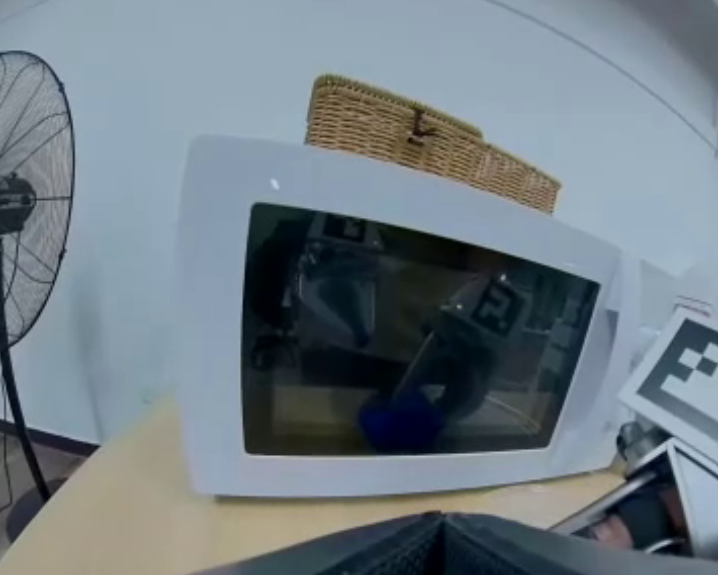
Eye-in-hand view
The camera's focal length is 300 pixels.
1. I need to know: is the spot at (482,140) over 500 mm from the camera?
nope
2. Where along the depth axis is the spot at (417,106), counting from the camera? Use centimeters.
28.9 cm or so.
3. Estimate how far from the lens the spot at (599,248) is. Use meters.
0.205 m, roughly.
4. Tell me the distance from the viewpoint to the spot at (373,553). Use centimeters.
Roughly 6.3 cm.
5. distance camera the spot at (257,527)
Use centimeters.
Close to 18.6 cm.
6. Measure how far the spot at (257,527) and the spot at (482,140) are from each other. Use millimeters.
roughly 413 mm
